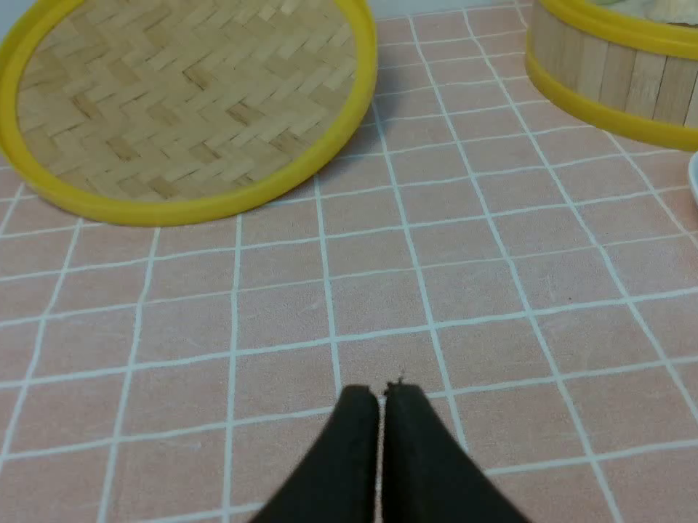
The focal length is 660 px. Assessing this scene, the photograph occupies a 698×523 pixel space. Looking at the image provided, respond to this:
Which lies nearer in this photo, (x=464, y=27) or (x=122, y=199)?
(x=122, y=199)

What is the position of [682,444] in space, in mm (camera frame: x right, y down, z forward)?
(131, 72, 254)

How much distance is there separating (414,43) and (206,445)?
396mm

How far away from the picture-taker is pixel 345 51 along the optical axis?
423 millimetres

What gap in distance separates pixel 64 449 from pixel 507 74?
397 mm

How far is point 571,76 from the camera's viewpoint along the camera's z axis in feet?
1.442

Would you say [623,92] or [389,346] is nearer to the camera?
[389,346]

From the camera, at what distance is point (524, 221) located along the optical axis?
36.6 centimetres

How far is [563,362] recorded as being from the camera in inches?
11.35

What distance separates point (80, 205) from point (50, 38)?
0.140 meters

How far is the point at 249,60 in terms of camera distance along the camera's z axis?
0.431m

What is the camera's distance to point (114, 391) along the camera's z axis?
28.7cm

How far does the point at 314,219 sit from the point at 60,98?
182 millimetres

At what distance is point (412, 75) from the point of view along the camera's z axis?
0.504 metres

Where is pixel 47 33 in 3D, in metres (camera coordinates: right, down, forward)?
(-0.197, -0.150, 0.440)

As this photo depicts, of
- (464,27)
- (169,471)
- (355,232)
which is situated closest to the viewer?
(169,471)

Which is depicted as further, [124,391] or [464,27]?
[464,27]

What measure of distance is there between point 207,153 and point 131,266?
86 millimetres

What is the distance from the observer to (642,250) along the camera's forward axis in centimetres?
34.3

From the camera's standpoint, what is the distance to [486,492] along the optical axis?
0.080 metres

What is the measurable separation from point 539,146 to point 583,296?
0.141 m

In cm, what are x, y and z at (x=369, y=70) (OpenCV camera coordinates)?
(1.3, -12.0, 41.3)

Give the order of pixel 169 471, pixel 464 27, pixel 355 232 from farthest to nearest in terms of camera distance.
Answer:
1. pixel 464 27
2. pixel 355 232
3. pixel 169 471
